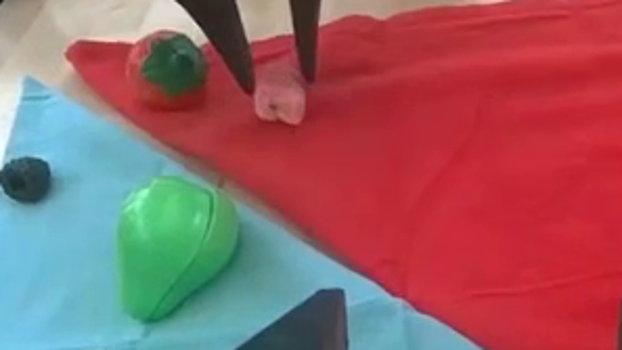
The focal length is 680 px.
Tell me how far into the scene pixel [262, 154] sits, measured from the camera. Reply in plain English.
The z-distance from the camera to pixel [262, 154] is 36.5 cm.

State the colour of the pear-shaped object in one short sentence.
The pear-shaped object is bright green.

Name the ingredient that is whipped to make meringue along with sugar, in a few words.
Egg whites

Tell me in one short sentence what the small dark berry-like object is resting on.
The small dark berry-like object is on the blue cloth.

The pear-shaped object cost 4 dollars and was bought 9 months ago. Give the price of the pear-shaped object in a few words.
4 dollars

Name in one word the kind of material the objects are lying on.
Cloth

